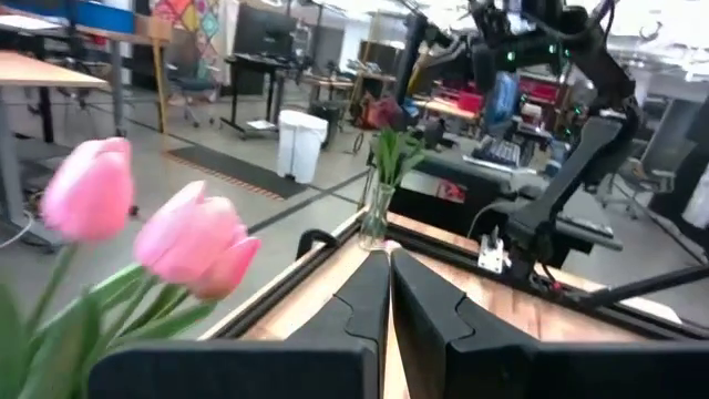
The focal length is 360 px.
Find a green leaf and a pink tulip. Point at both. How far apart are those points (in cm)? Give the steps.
Green leaf: pixel (55, 369), depth ≈ 15.7 cm
Pink tulip: pixel (86, 200), depth ≈ 14.7 cm
Gap across the image ≈ 7.8 cm
Depth gap = 15.7 − 14.7 = 1.0 cm
Straight-line distance = √(gap across the image² + depth gap²) = √(7.8² + 1.0²) = 7.9 cm
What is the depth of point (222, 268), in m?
0.18
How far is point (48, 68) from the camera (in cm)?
180.8
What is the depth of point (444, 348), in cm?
5.9
